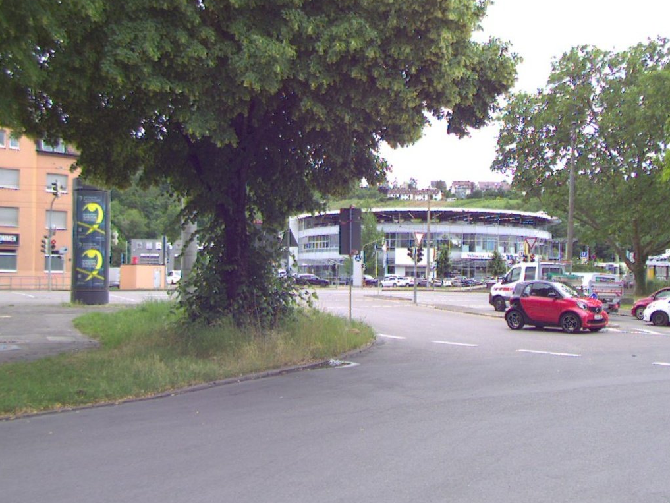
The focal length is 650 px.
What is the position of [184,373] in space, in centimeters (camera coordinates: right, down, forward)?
(-225, 175, 963)

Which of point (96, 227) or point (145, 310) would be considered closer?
point (145, 310)

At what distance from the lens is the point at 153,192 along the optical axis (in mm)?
15170

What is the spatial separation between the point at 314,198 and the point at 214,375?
782cm

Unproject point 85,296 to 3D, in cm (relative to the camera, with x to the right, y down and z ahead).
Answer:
(-970, 169, 2494)

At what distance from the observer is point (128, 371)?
9.42 m

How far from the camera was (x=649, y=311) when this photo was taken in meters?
24.1

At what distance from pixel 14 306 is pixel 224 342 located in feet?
43.9

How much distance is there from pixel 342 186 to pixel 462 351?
5000 mm

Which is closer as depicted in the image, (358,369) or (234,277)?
(358,369)

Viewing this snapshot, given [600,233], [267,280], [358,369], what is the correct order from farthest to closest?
[600,233], [267,280], [358,369]

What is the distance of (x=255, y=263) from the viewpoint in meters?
14.0

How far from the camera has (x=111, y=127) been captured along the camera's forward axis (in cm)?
1389

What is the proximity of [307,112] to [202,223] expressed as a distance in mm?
4721

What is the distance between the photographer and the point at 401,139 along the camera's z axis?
13604 mm

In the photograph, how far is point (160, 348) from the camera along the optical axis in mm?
11684

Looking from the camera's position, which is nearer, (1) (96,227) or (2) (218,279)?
(2) (218,279)

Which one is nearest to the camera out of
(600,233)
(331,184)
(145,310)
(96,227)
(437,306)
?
(331,184)

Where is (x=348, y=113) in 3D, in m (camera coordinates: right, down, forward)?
(0.21, -2.13, 10.48)

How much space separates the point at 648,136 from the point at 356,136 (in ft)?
107

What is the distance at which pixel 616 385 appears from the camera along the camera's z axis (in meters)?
8.86

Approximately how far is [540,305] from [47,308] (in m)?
15.9

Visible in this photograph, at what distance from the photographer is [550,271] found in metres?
28.5
